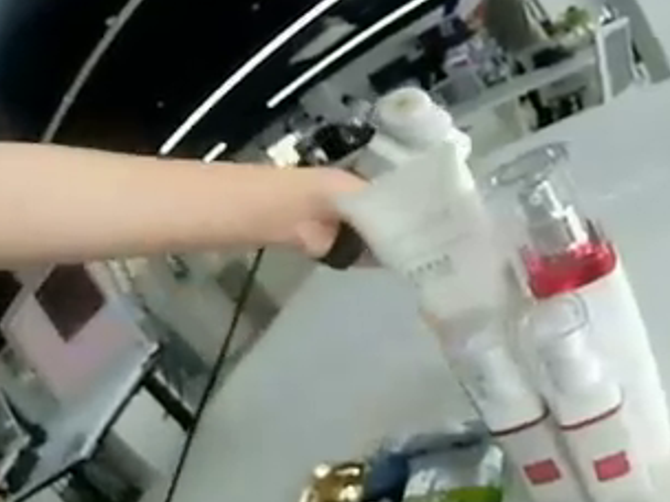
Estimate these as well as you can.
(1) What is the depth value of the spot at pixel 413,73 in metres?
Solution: 4.50 m.
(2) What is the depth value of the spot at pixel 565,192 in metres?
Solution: 0.16 m.
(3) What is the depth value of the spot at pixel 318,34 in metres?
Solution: 4.53 m.
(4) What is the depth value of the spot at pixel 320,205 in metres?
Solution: 0.33 m.
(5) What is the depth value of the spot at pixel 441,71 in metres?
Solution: 4.25 m.
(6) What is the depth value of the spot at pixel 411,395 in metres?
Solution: 0.39 m.
